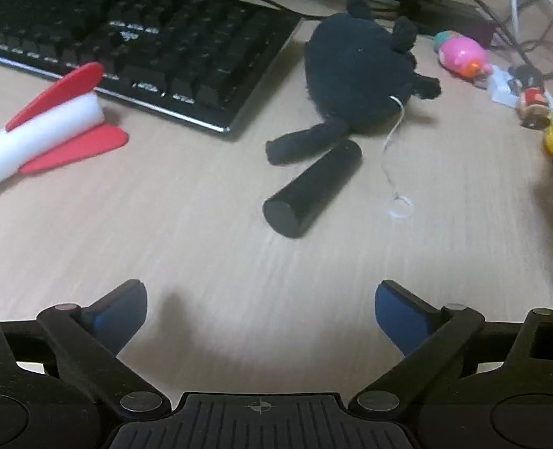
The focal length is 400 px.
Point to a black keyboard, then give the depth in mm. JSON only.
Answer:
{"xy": [113, 37], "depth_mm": 253}

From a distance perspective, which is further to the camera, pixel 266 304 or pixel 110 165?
pixel 110 165

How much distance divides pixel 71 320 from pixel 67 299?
0.321ft

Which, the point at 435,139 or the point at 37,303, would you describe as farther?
the point at 435,139

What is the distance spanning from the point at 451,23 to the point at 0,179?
0.451 meters

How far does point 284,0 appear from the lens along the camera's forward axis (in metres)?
0.397

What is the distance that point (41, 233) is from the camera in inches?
7.50

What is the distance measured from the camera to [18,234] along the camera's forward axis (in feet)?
0.614

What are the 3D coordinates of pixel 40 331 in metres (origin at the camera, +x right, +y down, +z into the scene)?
(-0.057, 0.027, 0.083)

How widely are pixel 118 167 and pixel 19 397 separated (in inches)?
7.39

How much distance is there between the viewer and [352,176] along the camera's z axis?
0.241 metres

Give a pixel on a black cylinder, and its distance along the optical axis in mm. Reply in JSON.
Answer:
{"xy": [312, 190], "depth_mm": 209}

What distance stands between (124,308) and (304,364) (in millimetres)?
88

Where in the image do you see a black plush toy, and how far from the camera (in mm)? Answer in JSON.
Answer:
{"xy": [360, 70], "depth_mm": 227}

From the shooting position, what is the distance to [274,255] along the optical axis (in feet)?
0.665

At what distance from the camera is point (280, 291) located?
0.191 meters

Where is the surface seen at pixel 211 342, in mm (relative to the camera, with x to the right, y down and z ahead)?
(-28, 53, 171)

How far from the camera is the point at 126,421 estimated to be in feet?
0.194

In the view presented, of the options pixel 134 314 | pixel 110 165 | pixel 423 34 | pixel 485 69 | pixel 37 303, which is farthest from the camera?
pixel 423 34

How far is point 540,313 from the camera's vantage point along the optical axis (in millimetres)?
87
